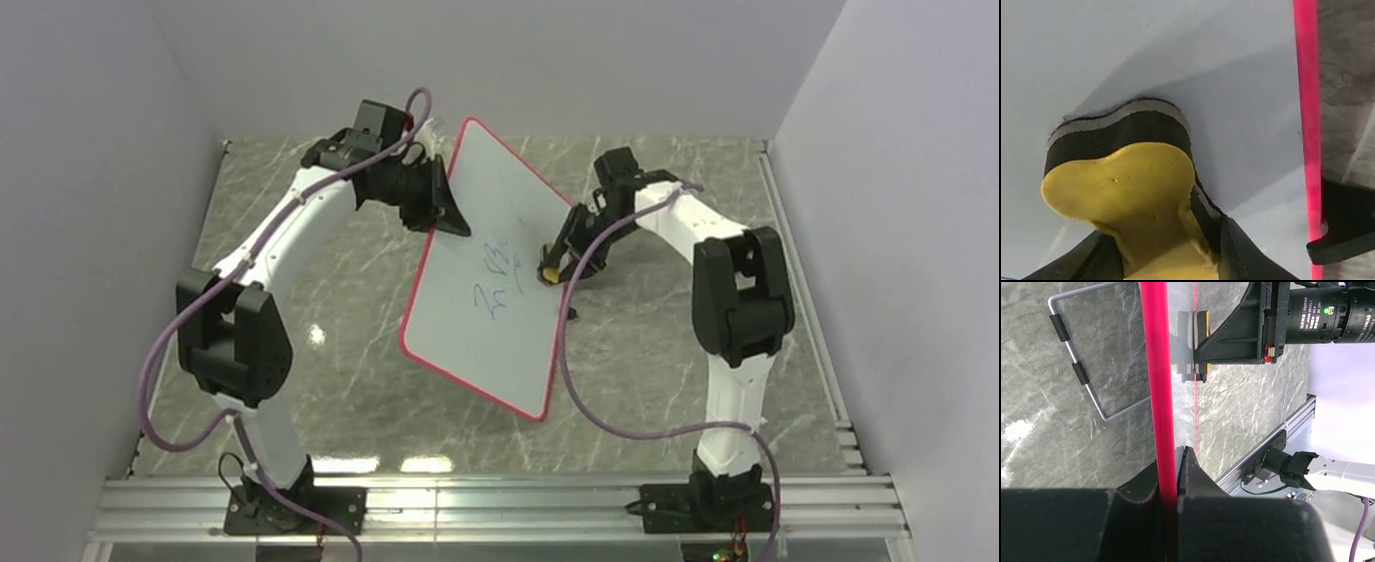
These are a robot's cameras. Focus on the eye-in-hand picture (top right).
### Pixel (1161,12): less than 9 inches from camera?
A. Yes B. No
A. Yes

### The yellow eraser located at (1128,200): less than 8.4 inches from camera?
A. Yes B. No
A. Yes

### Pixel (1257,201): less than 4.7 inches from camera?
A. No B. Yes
A. No

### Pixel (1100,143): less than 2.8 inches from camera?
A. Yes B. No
B. No

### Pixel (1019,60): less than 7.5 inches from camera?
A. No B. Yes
B. Yes

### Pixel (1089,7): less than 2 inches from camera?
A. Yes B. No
B. No

